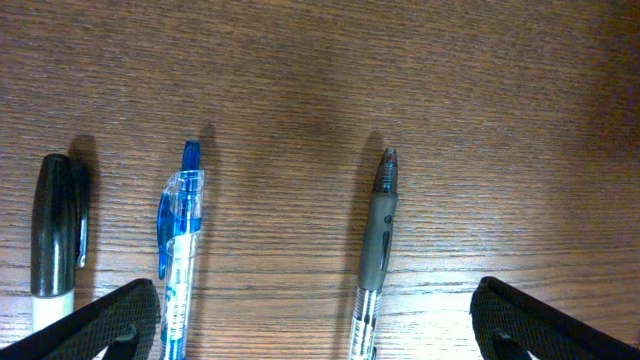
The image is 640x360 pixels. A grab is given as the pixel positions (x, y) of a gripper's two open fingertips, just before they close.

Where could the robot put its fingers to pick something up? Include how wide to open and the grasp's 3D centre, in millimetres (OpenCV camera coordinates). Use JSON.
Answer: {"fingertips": [[13, 233], [115, 245]], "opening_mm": 35, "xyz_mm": [-95, 22, 120]}

